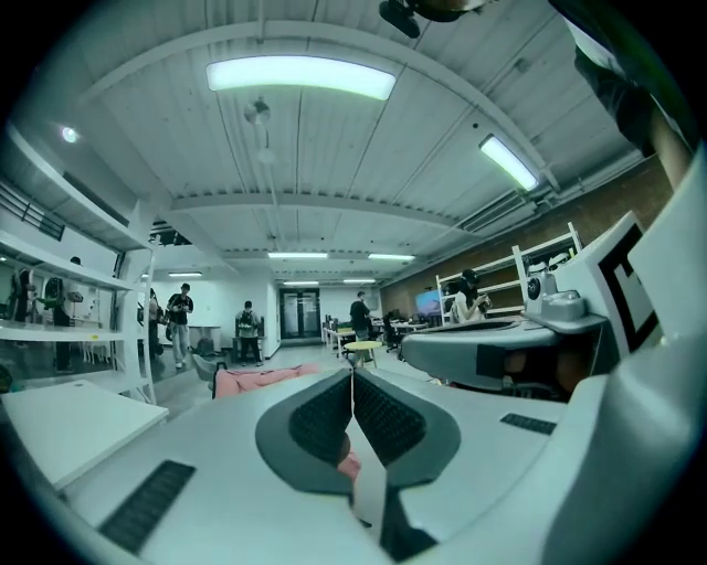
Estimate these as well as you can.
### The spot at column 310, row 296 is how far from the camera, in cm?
588.0 centimeters

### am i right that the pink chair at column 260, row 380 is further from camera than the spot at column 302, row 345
no

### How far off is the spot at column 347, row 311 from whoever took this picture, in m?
5.500 meters

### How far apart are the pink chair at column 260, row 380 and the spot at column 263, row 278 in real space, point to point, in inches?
175.9 inches

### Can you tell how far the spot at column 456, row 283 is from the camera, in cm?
364.8 centimeters

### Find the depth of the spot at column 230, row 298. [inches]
167.5 inches

